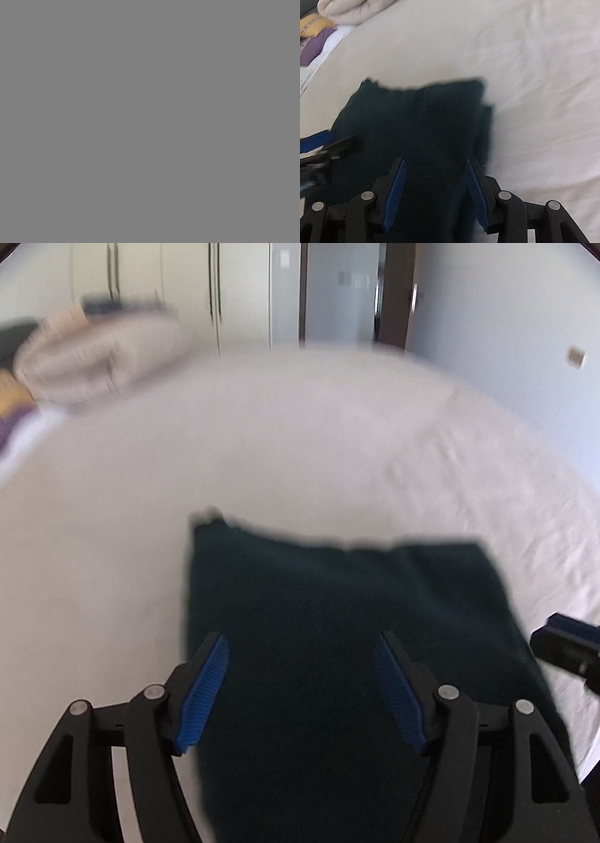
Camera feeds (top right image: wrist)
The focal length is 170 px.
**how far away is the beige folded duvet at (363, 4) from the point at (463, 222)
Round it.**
116 centimeters.

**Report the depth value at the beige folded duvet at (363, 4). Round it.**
77 centimeters.

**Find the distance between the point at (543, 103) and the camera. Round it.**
20 centimeters.

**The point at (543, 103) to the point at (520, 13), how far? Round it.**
28 centimeters.

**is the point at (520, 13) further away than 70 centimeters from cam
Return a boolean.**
False

